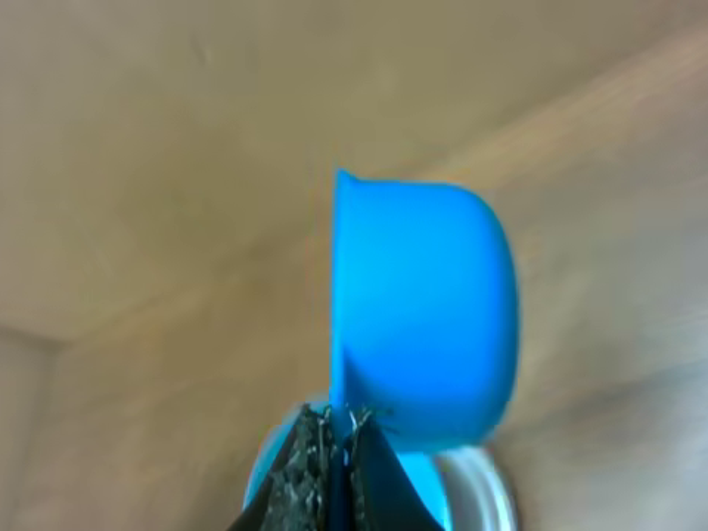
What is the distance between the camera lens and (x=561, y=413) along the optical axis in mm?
325

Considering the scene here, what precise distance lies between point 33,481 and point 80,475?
18.3 centimetres

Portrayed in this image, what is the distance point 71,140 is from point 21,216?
166 millimetres

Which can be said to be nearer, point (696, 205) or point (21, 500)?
point (696, 205)

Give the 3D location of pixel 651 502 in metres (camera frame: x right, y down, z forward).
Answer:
(0.172, 0.137, 0.277)

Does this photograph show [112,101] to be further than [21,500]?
No

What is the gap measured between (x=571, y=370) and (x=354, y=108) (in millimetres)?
283

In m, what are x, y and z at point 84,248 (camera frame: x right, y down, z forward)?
(-0.352, -0.022, 0.619)

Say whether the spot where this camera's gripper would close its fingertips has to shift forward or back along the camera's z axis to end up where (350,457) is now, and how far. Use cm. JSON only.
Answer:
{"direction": "back", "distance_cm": 2.0}

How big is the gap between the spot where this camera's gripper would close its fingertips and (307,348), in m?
0.41

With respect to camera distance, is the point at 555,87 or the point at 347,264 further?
the point at 555,87

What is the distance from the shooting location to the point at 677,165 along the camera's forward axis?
1.099 feet

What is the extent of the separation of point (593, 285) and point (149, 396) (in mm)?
588

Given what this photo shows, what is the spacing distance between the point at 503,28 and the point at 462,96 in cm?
6.8

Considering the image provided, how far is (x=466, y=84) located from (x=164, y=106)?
0.27 meters

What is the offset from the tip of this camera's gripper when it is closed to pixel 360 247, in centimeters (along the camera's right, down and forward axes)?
(0.3, -3.8, 0.7)

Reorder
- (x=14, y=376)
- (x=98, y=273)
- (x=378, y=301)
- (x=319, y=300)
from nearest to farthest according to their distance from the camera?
(x=378, y=301) < (x=319, y=300) < (x=98, y=273) < (x=14, y=376)

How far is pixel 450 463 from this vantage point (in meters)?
0.31

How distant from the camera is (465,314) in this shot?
0.10 meters

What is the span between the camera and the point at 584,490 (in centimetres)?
30.0

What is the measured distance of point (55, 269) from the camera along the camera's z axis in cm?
66.1

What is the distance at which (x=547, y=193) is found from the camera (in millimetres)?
392

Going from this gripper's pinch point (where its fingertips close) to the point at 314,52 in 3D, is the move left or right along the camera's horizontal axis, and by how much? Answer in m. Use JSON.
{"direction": "left", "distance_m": 0.030}

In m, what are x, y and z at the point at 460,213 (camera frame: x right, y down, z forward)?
(0.025, -0.012, 0.112)

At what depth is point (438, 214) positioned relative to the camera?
111 millimetres

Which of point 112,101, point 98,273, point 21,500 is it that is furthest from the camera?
point 21,500

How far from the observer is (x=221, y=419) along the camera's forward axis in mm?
550
